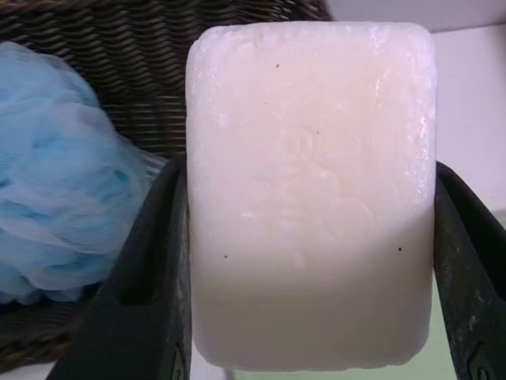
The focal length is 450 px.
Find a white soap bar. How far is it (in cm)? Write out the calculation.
Position in the image: (311, 92)
Edges: (310, 22), (310, 369)
Span in the image = 369 - 22 = 347 px
Physical span: about 8.9 cm
Depth = focal length * physical span / span in the image = 450 * 8.9 / 347 = 11.5 cm
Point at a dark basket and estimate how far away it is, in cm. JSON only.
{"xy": [121, 23], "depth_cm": 27.6}
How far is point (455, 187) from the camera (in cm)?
11.5
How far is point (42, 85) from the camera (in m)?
0.228
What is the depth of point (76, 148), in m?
0.225
